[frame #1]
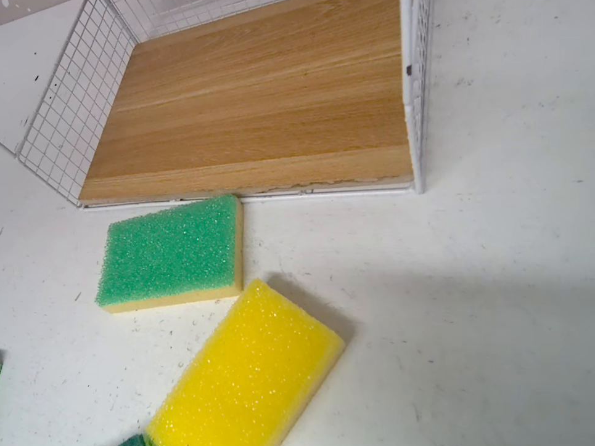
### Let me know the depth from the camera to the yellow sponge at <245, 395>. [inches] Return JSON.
{"answer_in": 9.2}

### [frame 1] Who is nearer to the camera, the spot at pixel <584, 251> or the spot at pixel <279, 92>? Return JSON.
{"answer": "spot at pixel <584, 251>"}

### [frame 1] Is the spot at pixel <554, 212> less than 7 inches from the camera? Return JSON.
{"answer": false}

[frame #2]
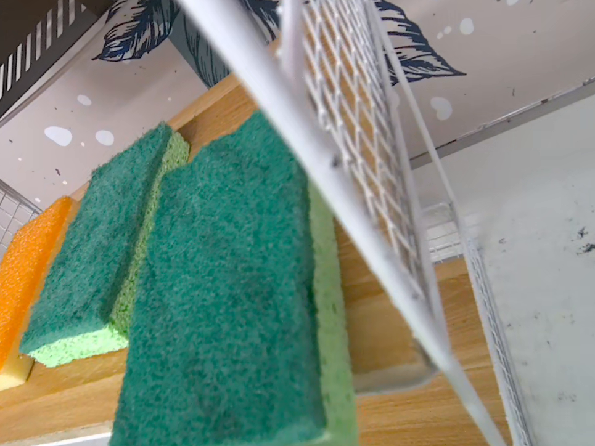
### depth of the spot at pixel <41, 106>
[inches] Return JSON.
{"answer_in": 18.5}

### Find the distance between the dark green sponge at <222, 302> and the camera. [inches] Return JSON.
{"answer_in": 4.5}

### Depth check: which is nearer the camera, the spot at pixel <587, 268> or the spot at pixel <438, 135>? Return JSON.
{"answer": "spot at pixel <587, 268>"}

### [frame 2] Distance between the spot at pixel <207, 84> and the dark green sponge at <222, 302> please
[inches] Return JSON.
{"answer_in": 15.6}

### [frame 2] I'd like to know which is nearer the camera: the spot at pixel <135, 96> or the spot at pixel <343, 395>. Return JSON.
{"answer": "spot at pixel <343, 395>"}

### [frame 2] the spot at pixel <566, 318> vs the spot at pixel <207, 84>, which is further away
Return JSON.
{"answer": "spot at pixel <207, 84>"}

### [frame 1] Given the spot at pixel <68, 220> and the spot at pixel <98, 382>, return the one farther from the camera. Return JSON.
{"answer": "spot at pixel <68, 220>"}

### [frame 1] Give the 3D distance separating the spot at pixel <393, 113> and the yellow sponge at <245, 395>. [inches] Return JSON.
{"answer_in": 7.8}

